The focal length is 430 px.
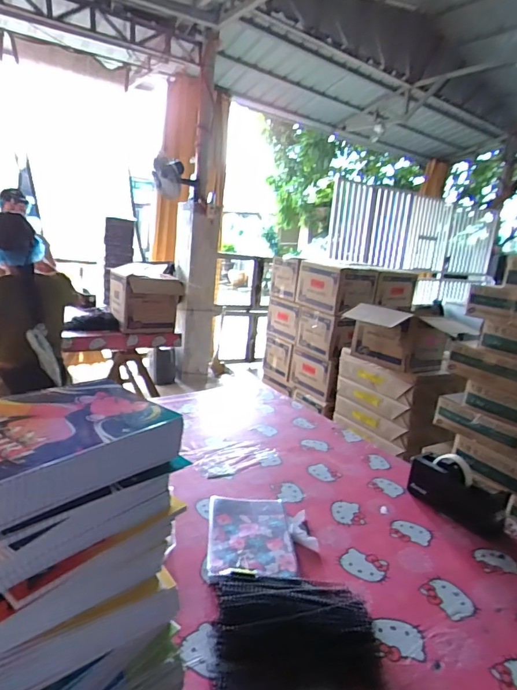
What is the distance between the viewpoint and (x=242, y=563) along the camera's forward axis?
0.74m

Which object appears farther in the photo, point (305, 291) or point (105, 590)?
point (305, 291)

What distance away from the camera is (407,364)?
7.073 ft

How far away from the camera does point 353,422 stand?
2655 millimetres

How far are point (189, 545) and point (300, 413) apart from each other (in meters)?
0.74

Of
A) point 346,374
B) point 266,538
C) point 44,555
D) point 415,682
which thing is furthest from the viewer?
point 346,374

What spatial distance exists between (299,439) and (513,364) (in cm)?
109.3

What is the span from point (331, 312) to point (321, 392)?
1.875ft

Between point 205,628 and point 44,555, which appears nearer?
point 44,555

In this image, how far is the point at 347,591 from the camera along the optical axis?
68.4 centimetres

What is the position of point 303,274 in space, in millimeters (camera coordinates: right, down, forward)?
(300, -468, 2822)

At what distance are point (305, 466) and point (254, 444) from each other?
15.9cm

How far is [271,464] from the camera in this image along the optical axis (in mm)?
1087

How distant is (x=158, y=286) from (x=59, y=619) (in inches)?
76.64

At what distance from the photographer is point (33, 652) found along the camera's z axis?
1.339ft

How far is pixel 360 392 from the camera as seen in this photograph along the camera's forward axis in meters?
2.61

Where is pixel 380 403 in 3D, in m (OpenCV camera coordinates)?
(0.710, 0.339, 2.494)

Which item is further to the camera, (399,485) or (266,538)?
(399,485)

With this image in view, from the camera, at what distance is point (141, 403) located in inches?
19.61

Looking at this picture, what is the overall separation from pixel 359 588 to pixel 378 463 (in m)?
0.49

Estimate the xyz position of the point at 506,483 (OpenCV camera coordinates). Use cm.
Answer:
(104.2, 58.1, 179.2)

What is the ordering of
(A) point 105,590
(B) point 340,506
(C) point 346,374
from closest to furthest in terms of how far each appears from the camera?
(A) point 105,590, (B) point 340,506, (C) point 346,374

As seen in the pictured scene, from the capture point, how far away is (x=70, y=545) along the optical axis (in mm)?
416
